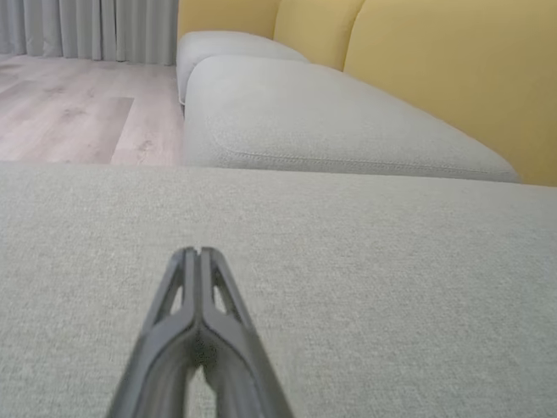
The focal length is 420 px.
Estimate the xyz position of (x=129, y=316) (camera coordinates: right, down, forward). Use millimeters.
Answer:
(-83, 61, 220)

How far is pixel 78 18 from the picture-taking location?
3155 millimetres

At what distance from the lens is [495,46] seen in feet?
3.170

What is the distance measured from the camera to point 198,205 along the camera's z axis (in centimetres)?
35.4

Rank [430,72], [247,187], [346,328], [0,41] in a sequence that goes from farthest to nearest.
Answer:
[0,41] → [430,72] → [247,187] → [346,328]

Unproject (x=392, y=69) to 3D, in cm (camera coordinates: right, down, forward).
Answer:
(33.5, -42.4, 135.8)

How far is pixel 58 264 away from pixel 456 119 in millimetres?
1002

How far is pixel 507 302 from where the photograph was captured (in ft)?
0.976

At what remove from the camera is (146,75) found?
9.580 feet

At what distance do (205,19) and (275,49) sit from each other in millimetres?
944

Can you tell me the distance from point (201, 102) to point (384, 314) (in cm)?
82.2

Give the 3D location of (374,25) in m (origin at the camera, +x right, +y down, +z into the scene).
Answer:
(0.314, -0.621, 1.503)

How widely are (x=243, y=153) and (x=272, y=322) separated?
0.453m

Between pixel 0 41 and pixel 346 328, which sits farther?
pixel 0 41

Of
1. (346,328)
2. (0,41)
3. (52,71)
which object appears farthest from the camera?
(0,41)

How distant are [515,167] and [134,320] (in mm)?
855

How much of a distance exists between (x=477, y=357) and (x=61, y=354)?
8.83 inches

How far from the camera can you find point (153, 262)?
265 mm

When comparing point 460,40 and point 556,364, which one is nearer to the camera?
point 556,364

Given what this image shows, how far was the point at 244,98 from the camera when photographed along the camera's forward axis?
2.868 feet

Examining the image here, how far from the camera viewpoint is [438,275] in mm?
310

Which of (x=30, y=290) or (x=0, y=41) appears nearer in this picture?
(x=30, y=290)

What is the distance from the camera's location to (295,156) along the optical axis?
672mm
